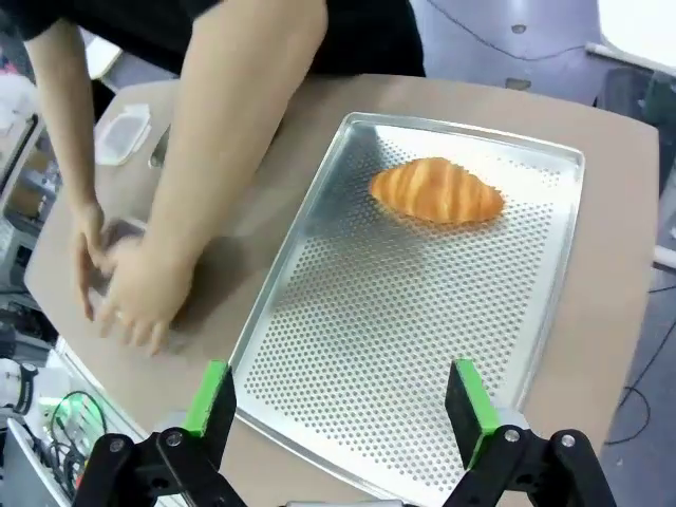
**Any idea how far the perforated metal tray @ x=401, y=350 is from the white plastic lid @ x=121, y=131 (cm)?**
78.7 centimeters.

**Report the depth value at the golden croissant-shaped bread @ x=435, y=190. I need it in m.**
0.362 meters.

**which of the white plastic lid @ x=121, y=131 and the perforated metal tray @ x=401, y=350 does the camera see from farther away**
The white plastic lid.

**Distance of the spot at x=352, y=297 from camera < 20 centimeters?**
No.

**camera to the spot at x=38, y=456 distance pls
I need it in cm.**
71.0 centimeters.

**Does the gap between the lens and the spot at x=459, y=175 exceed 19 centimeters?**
Yes.

